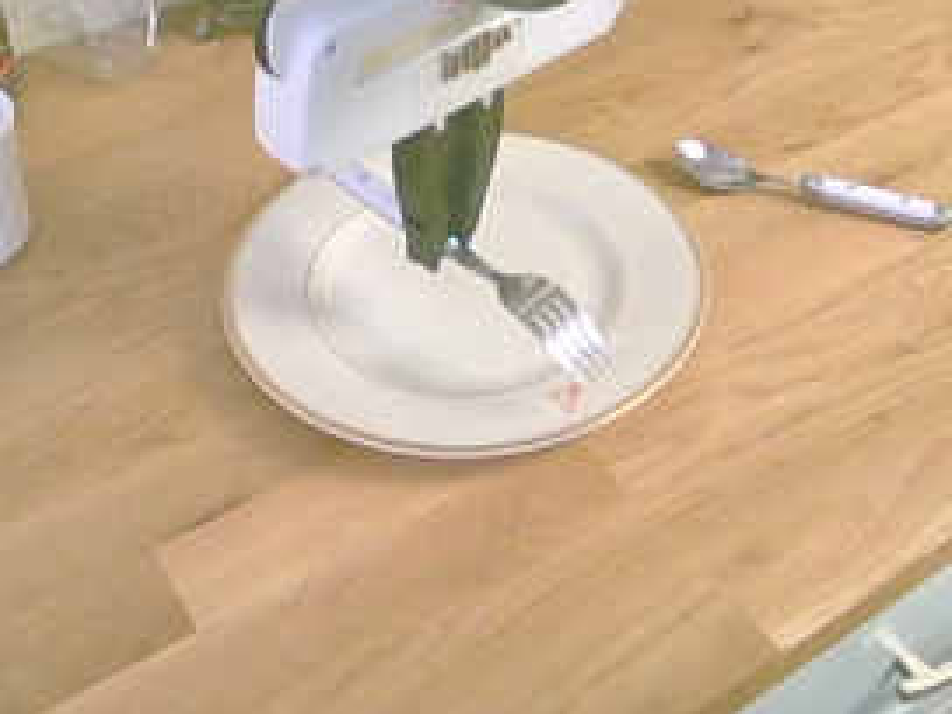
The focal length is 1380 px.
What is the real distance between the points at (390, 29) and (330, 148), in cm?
5.5
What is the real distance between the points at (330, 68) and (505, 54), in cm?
10.5
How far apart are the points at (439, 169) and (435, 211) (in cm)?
2.4
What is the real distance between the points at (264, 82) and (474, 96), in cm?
10.6
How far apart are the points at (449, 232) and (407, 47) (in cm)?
12.6
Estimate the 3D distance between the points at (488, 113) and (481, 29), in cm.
5.7
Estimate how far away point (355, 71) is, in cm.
56.3
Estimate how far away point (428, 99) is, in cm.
60.0
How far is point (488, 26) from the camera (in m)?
0.606
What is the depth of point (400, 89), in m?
0.584
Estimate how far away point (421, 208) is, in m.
0.665
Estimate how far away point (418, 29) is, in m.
0.578
